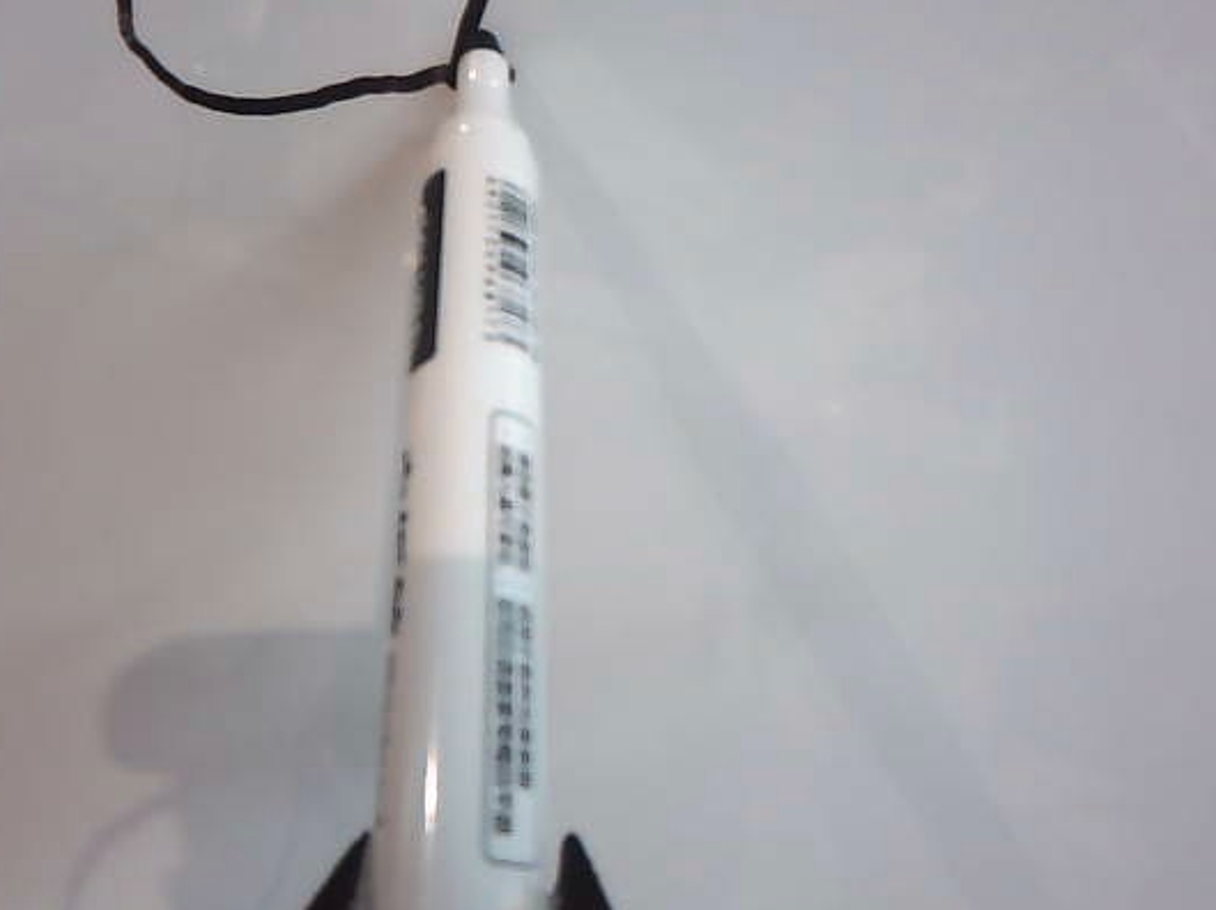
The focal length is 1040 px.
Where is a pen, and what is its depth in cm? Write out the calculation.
Pixel: (470, 499)
Edge pixels: (398, 527), (543, 527)
Span in pixels = 543 − 398 = 145 px
Actual span ≈ 1.5 cm
Distance = focal length × actual span ÷ span in pixels = 1040 × 1.5 ÷ 145 = 10.8 cm
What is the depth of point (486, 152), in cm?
12.6
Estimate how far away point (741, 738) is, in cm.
20.4
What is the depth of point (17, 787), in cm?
27.4
